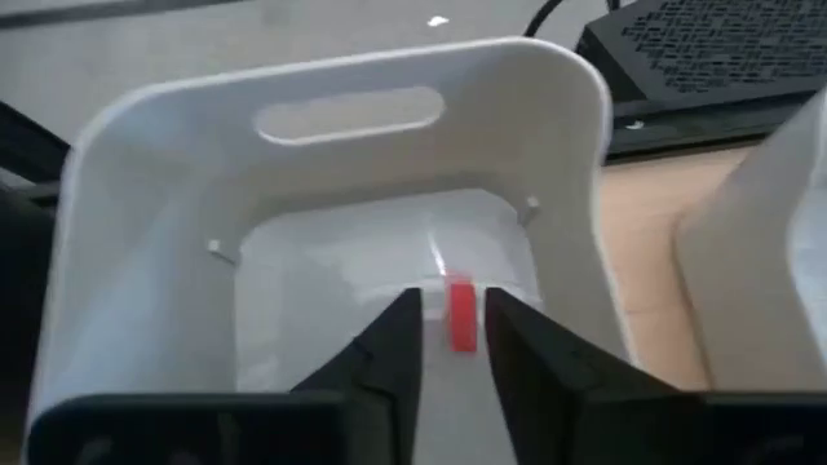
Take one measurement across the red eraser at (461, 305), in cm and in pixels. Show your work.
True span ≈ 2.6 cm
Opposite edges: (461, 279), (461, 351)
Apparent span = 351 - 279 = 72 px
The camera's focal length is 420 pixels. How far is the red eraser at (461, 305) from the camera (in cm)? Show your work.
Depth = focal length · true span / apparent span = 420 · 2.6 / 72 = 15.2 cm
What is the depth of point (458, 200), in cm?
17.3
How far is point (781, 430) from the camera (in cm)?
3.6
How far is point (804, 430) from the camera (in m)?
0.04
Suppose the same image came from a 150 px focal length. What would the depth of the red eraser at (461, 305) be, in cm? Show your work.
Depth = focal length · true span / apparent span = 150 · 2.6 / 72 = 5.4 cm
